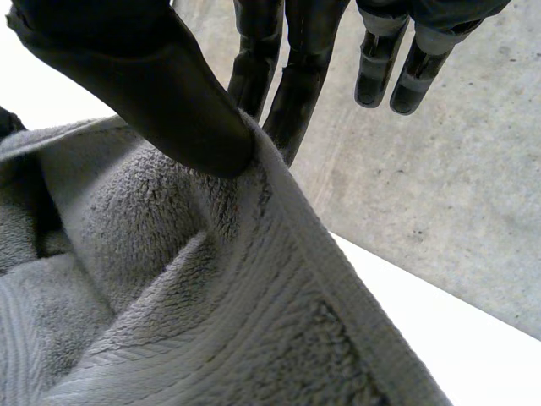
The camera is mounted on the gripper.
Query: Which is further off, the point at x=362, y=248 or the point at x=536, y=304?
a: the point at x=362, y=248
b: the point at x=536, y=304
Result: a
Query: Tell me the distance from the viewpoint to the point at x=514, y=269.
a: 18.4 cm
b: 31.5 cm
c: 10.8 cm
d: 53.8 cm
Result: d
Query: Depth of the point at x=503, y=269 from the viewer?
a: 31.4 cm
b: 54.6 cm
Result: b
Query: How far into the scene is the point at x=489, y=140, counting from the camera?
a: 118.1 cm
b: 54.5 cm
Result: b
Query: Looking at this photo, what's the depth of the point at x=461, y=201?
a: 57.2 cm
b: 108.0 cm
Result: a
